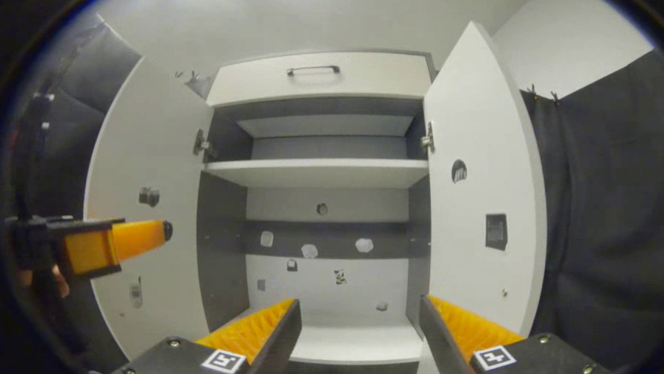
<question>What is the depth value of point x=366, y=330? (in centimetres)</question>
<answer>51.9 cm</answer>
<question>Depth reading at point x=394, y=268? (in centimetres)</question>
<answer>63.9 cm</answer>
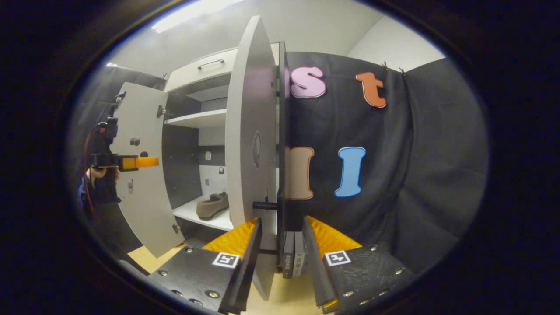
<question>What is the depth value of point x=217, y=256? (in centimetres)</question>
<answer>6.2 cm</answer>
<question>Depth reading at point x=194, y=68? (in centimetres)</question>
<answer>35.6 cm</answer>
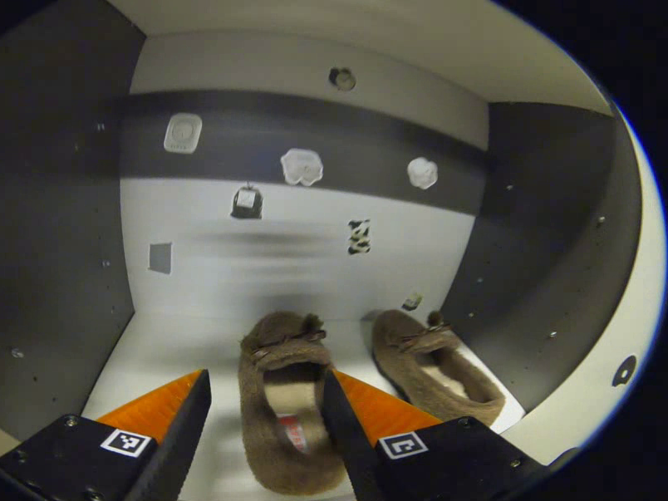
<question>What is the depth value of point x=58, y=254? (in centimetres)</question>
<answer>11.6 cm</answer>
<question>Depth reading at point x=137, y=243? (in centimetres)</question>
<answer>24.6 cm</answer>
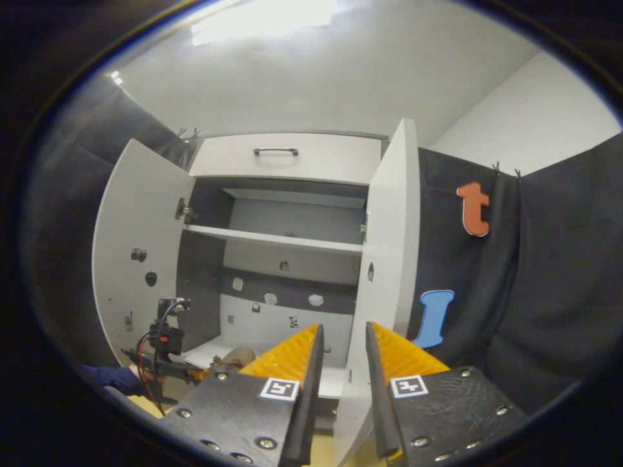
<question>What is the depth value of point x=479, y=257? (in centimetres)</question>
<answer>62.8 cm</answer>
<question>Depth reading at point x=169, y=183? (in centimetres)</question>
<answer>39.4 cm</answer>
